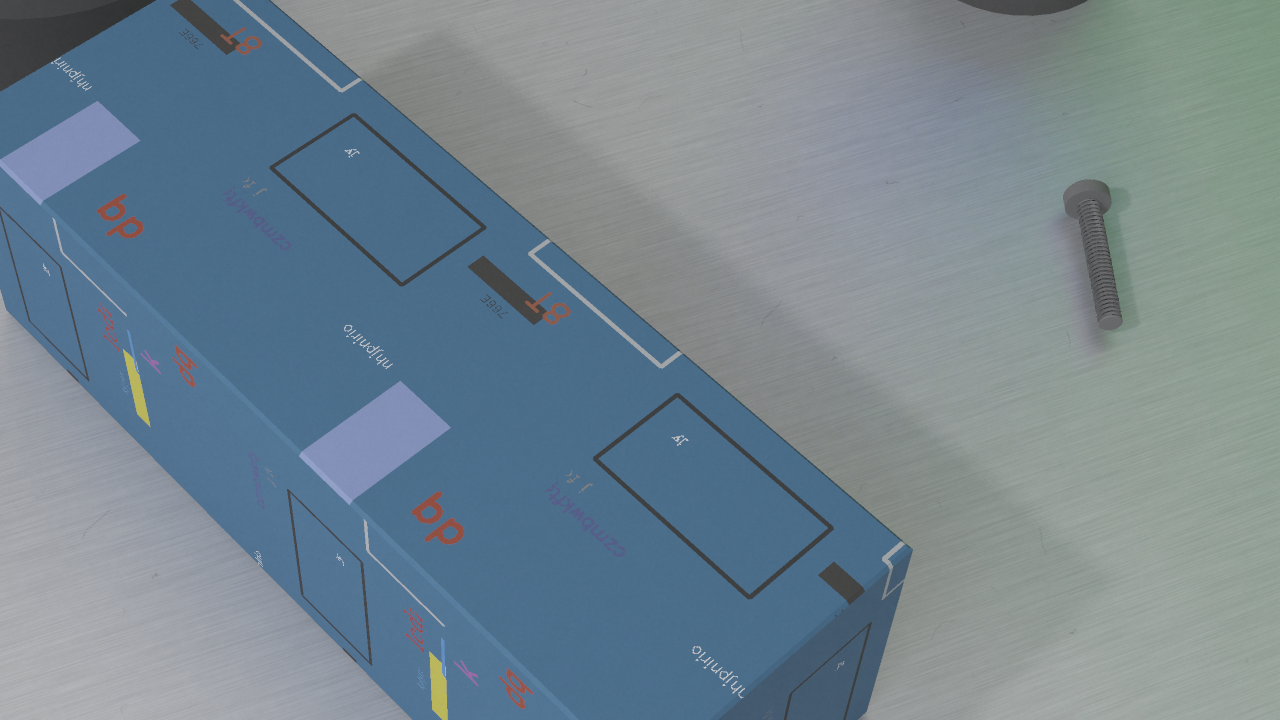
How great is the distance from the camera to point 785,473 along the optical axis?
1.434 ft

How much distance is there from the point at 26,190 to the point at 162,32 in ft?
0.164

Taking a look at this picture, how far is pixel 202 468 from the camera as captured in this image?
1.596 feet

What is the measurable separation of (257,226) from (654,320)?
0.368 feet

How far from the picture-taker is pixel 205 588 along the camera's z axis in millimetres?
493

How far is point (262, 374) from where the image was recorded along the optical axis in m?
0.444

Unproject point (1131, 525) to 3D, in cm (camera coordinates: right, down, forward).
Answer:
(11.0, 3.7, 51.4)

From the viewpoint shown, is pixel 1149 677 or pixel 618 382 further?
pixel 1149 677

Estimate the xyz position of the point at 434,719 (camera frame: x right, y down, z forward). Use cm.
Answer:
(-4.2, 7.3, 46.5)

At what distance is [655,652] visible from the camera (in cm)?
41.3

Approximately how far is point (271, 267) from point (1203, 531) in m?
0.215

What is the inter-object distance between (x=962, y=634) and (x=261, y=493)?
15.3 centimetres

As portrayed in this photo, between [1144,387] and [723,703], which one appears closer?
[723,703]

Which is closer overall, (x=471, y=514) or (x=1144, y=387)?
(x=471, y=514)

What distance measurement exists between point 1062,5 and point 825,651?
243mm

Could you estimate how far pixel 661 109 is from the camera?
1.903 ft

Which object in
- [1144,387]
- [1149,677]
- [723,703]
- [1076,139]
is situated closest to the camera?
[723,703]

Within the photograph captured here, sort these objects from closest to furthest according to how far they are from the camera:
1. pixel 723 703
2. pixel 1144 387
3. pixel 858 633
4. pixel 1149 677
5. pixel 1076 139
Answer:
pixel 723 703, pixel 858 633, pixel 1149 677, pixel 1144 387, pixel 1076 139

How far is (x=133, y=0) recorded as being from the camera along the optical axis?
1.814 feet

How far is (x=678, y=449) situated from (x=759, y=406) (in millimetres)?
92

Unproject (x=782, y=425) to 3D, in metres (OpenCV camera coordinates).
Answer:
(0.033, 0.015, 0.525)

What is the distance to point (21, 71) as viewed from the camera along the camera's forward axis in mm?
559

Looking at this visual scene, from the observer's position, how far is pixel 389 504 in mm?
428
